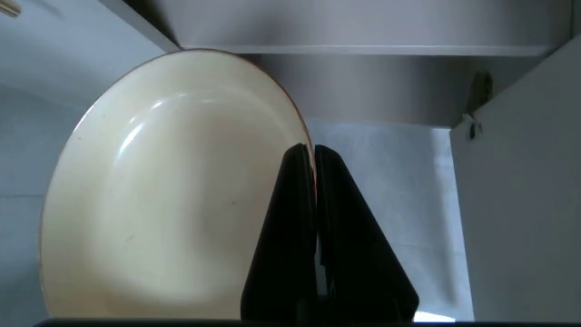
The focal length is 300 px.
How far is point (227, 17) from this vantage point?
1.177 ft

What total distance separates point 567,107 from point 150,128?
29.3 centimetres

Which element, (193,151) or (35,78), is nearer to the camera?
(193,151)

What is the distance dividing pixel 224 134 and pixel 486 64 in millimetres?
372

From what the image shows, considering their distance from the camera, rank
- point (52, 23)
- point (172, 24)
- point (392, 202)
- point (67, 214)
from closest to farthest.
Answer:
point (67, 214)
point (52, 23)
point (172, 24)
point (392, 202)

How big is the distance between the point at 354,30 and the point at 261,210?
25.2cm

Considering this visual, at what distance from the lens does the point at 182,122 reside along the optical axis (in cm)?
17.0

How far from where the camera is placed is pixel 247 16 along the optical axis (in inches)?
13.91

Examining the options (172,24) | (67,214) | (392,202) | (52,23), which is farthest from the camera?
(392,202)

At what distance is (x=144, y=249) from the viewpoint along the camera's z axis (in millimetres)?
164

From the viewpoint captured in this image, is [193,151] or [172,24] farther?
[172,24]

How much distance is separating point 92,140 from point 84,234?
2.04 inches

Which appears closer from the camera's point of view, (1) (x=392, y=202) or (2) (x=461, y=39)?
(2) (x=461, y=39)

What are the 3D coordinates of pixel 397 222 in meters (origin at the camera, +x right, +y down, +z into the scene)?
(0.241, 0.134, 0.663)

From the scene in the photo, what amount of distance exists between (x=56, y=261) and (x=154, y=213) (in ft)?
0.162

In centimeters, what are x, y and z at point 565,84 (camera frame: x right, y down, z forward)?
(20.4, -5.9, 21.8)

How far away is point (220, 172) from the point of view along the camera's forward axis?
0.163m

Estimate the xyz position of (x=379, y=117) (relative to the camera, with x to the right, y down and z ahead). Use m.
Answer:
(0.173, -0.087, 0.567)

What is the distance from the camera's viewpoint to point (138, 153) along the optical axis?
0.174 meters

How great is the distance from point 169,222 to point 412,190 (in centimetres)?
60.1

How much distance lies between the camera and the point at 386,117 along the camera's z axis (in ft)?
1.853

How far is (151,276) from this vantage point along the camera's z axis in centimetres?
15.8

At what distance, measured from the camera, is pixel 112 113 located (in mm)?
166
